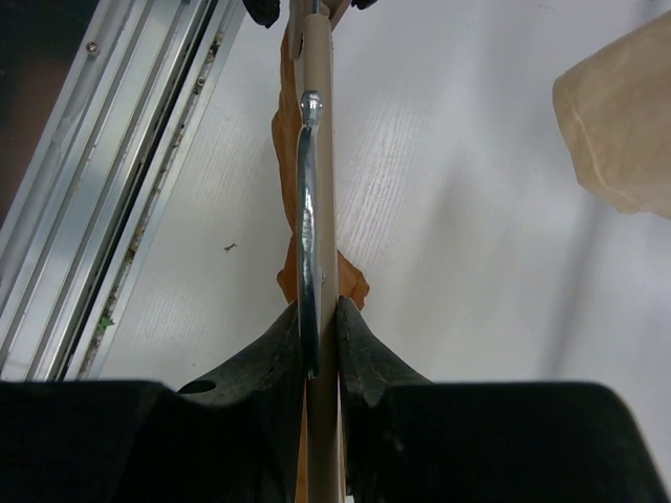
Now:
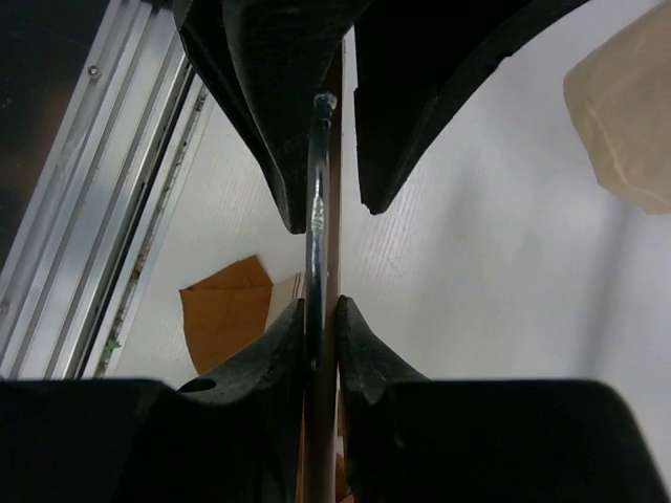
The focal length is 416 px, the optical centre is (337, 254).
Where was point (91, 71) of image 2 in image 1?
[90, 48]
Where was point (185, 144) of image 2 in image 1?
[182, 126]
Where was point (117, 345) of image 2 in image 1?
[111, 322]
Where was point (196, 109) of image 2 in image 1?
[195, 92]
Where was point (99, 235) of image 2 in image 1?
[94, 213]
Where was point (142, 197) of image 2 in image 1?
[138, 177]
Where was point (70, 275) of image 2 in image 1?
[65, 252]
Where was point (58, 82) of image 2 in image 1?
[54, 56]
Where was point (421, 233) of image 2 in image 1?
[411, 223]
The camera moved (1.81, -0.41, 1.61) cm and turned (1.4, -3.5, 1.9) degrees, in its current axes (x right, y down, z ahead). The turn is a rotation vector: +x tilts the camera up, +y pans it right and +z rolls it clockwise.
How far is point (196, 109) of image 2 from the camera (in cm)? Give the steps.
Match in image 1: (195, 92)
Lens distortion: small
Corrected for the turn = (195, 92) rotated by (-1.4, 3.5, -1.9) degrees = (219, 111)
Disparity in x = 219 - 196 = 23 px
Pixels from centre = 219 - 337 = -118 px
Depth = (focal length · move right - pixels from centre · move ahead) / disparity = (416 · 1.81 - (-118) · 1.61) / 23 = (752.96 - (-189.98)) / 23 = 942.94 / 23 = 41.0 cm
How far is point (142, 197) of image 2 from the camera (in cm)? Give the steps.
Match in image 1: (138, 177)
Lens distortion: small
Corrected for the turn = (138, 177) rotated by (-1.4, 3.5, -1.9) degrees = (167, 195)
Disparity in x = 167 - 142 = 25 px
Pixels from centre = 167 - 337 = -170 px
Depth = (focal length · move right - pixels from centre · move ahead) / disparity = (416 · 1.81 - (-170) · 1.61) / 25 = (752.96 - (-273.7)) / 25 = 1026.66 / 25 = 41.1 cm
